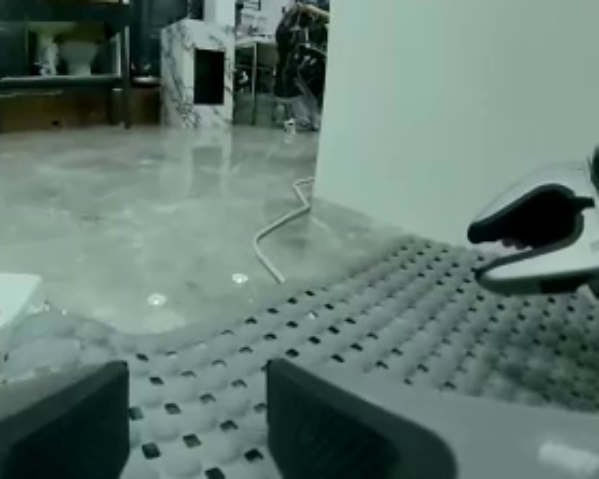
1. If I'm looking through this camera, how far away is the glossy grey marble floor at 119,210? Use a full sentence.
Looking through the camera, the glossy grey marble floor at 119,210 is about 52 cm away.
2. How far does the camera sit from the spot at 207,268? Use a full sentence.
From the viewpoint of this photo, the spot at 207,268 is 39 cm away.
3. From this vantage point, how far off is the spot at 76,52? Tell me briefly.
The spot at 76,52 sits 178 cm from the camera.
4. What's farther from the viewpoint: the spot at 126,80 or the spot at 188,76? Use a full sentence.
Between the spot at 188,76 and the spot at 126,80, the one that lies farther from the camera is the spot at 188,76.
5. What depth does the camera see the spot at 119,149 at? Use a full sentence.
In this image, the depth of the spot at 119,149 is roughly 107 cm.
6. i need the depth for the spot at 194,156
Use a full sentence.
The estimated depth of the spot at 194,156 from the camera is 107 cm.
